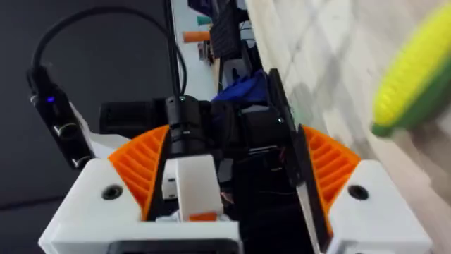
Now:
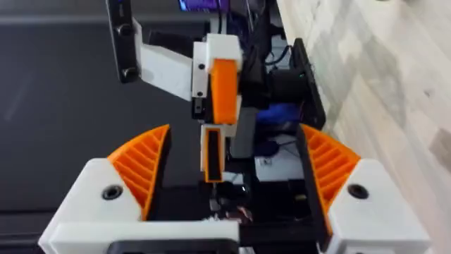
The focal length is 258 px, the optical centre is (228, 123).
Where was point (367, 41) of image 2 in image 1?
[359, 141]
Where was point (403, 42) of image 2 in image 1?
[405, 179]
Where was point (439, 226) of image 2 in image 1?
out of view
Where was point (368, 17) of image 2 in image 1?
[362, 115]
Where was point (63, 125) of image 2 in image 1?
[18, 112]
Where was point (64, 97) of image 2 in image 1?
[11, 80]
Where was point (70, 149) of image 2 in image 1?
[31, 138]
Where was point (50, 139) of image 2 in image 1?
[5, 129]
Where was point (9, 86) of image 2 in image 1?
out of view
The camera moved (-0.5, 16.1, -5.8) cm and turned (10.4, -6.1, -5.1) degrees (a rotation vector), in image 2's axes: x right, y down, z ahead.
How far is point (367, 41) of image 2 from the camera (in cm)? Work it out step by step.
Match in image 1: (359, 141)
Lens distortion: small
Corrected for the turn = (359, 141) rotated by (-10.4, 6.1, 5.1) degrees = (397, 206)
Shift in y = 206 - 41 = 165 px
Pixels from centre = 206 - 123 = 83 px
Depth = (focal length · move down - pixels from centre · move ahead) / shift = (258 · 16.1 - 83 · (-5.8)) / 165 = (4153.8 - (-481.4)) / 165 = 4635.2 / 165 = 28.1 cm
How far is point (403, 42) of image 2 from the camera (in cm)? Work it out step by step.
Match in image 1: (405, 179)
Lens distortion: small
Corrected for the turn = (405, 179) rotated by (-10.4, 6.1, 5.1) degrees = (454, 258)
Shift in y = 258 - 42 = 216 px
Pixels from centre = 258 - 123 = 135 px
Depth = (focal length · move down - pixels from centre · move ahead) / shift = (258 · 16.1 - 135 · (-5.8)) / 216 = (4153.8 - (-783)) / 216 = 4936.8 / 216 = 22.9 cm
